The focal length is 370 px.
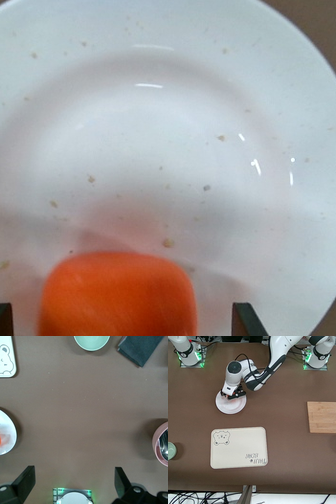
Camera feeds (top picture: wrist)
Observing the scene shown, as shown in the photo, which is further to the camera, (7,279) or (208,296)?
(208,296)

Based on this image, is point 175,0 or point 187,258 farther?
point 187,258

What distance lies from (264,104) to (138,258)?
0.09 meters

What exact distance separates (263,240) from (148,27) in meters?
0.12

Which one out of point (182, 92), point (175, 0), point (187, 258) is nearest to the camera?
point (175, 0)

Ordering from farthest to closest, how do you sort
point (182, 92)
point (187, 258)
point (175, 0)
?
point (187, 258)
point (182, 92)
point (175, 0)

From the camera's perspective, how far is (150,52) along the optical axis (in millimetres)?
164

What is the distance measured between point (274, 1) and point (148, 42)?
0.235 ft

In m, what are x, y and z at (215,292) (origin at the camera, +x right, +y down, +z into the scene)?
(0.025, 0.067, 0.201)

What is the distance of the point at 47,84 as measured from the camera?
0.528 ft

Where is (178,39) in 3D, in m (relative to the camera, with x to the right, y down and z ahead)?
(0.004, -0.056, 0.162)

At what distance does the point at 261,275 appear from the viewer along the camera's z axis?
19.7 cm

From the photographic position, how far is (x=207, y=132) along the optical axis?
0.607ft

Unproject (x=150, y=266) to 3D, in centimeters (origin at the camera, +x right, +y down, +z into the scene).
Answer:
(-0.8, 4.5, 16.8)

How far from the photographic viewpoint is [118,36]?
157mm

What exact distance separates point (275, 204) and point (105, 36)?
11.5cm

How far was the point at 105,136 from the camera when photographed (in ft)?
0.58

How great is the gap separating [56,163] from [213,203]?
82 mm

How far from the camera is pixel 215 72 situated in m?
0.17

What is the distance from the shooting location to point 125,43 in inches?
6.29

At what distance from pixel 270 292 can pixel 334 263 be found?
0.116 ft

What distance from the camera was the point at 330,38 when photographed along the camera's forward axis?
0.20 m
